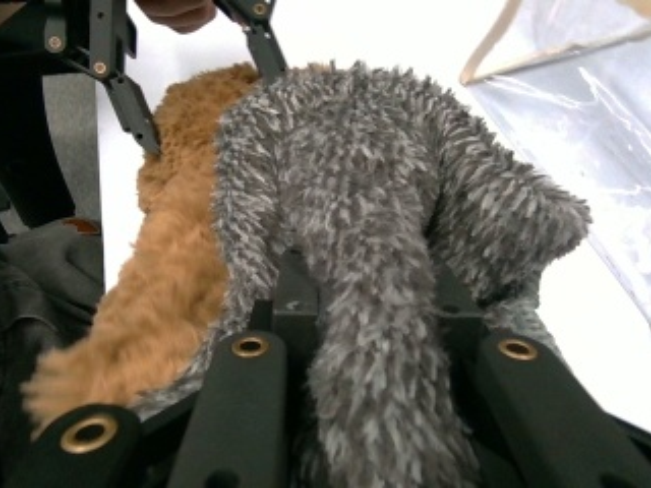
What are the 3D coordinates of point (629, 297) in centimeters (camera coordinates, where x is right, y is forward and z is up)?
(17.7, 26.1, -3.1)

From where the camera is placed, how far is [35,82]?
43.7cm

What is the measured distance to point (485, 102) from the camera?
1.192ft

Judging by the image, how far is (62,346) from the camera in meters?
0.325

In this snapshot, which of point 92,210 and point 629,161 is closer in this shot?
point 629,161

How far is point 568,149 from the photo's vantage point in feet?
1.081

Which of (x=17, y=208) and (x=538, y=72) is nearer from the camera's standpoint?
(x=538, y=72)

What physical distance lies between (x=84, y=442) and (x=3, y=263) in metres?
0.392

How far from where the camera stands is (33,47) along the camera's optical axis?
386 millimetres

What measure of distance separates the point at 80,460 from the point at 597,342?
10.45 inches

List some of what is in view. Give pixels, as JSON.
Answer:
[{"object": "grey fuzzy cloth", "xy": [371, 184]}]

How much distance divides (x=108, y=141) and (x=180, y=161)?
7.72 inches

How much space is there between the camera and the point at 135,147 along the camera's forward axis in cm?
35.2

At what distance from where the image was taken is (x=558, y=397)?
62 mm

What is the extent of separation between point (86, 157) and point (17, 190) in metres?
0.917

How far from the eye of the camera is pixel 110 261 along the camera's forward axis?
0.953 ft

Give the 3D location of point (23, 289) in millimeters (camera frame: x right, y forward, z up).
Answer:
(-237, 338, -36)

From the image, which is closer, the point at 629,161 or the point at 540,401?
the point at 540,401
